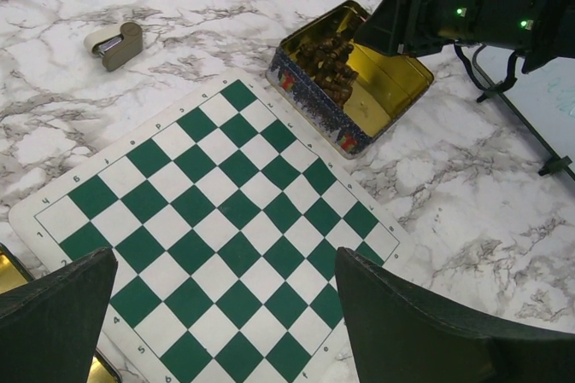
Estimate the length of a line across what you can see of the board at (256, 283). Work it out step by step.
Physical size ≈ 33.4 cm
Edges: (125, 135), (328, 365)
Apparent size = √((328 − 125)² + (365 − 135)²) = 307 px
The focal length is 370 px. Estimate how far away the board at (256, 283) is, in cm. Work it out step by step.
Depth = focal length × physical size ÷ apparent size = 370 × 33.4 ÷ 307 = 40.3 cm
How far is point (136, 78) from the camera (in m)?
0.448
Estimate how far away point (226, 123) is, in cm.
45.8
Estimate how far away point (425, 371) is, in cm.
7.8
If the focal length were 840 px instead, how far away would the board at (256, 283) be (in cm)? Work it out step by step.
Depth = focal length × physical size ÷ apparent size = 840 × 33.4 ÷ 307 = 91.4 cm
